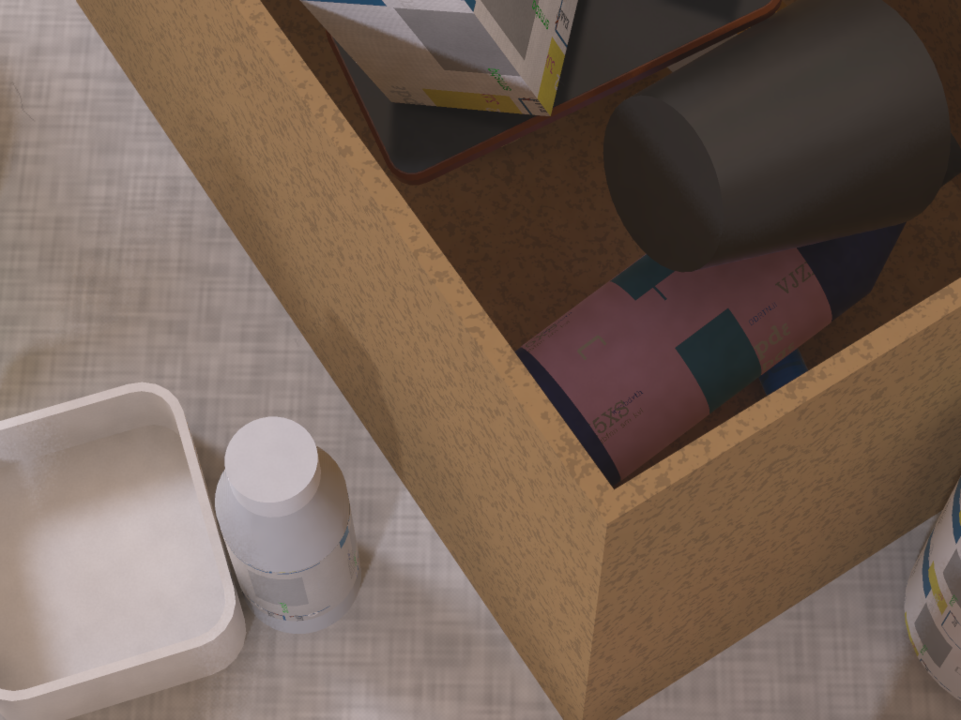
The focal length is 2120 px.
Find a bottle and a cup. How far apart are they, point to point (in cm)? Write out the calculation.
Bottle: at (288, 527), depth ≈ 69.4 cm
Cup: at (782, 138), depth ≈ 66.3 cm
Offset across the image ≈ 20.0 cm
Depth offset = 69.4 - 66.3 = 3.1 cm
Straight-line distance = sqrt(offset across the image^2 + depth offset^2) = sqrt(20.0^2 + 3.1^2) = 20.2 cm
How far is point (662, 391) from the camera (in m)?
0.745
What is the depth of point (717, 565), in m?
0.663
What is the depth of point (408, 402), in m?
0.709
